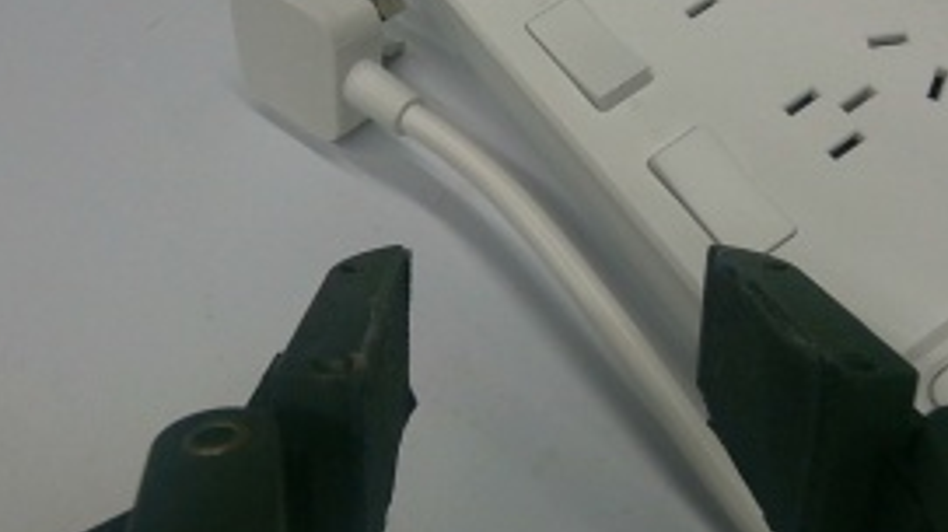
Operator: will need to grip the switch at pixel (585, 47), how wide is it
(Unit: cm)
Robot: about 1.3 centimeters
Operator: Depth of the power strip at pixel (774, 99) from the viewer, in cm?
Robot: about 15.5 centimeters
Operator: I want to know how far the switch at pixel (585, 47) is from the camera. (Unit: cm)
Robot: about 16.6 centimeters
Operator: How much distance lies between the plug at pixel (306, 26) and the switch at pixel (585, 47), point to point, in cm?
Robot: about 6.3 centimeters
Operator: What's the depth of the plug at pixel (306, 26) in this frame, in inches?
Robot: about 6.7 inches
